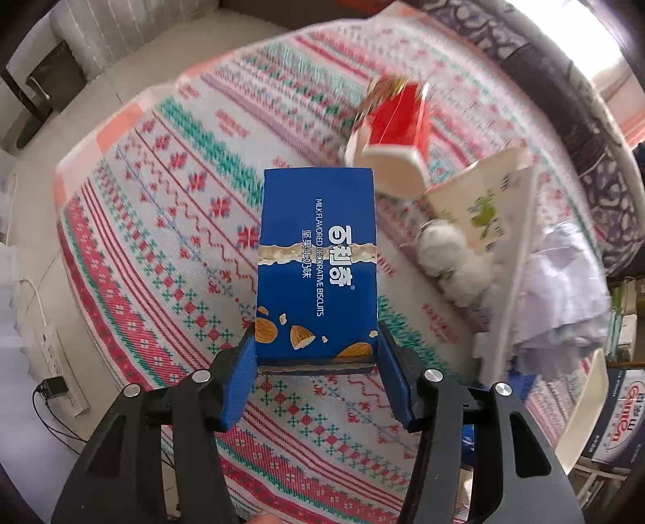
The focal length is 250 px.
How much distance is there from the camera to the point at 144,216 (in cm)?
14.4

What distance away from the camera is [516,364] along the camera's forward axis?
4.45 inches

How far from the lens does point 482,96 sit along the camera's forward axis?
0.21m

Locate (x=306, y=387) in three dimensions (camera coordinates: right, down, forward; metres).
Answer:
(-0.007, 0.073, 0.140)

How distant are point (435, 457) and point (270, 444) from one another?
4.97 inches

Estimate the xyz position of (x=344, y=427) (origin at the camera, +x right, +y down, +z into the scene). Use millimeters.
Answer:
(18, 104, 137)

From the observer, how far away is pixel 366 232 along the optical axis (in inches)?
4.24

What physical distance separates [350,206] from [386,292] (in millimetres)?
70

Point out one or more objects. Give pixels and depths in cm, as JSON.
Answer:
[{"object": "tissue wad", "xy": [451, 258], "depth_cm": 13.6}, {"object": "patterned cloth", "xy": [161, 241], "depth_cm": 14.3}, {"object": "red carton", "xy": [397, 129], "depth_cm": 13.5}, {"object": "blue biscuit box", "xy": [318, 258], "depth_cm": 10.7}]

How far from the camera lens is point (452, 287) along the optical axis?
14.0cm

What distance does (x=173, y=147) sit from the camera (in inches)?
6.05

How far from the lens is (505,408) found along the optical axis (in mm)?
51

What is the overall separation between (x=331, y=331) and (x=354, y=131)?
0.397ft

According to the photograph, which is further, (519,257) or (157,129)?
(157,129)

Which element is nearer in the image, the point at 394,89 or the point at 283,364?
the point at 283,364

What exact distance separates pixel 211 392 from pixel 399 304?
0.410 ft

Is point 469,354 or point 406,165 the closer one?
point 406,165

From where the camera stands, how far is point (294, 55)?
18.4cm
